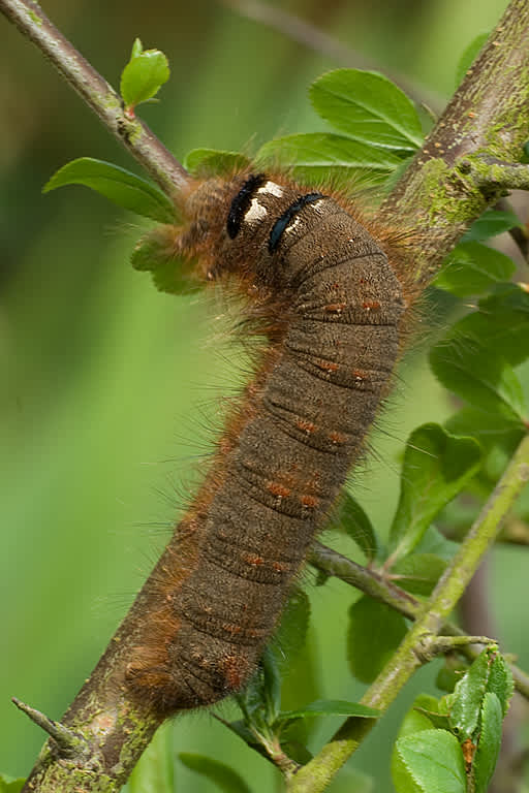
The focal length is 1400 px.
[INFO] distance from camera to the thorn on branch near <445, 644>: 154 mm
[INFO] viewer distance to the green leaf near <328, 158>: 183 mm
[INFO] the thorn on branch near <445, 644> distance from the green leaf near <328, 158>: 66 mm
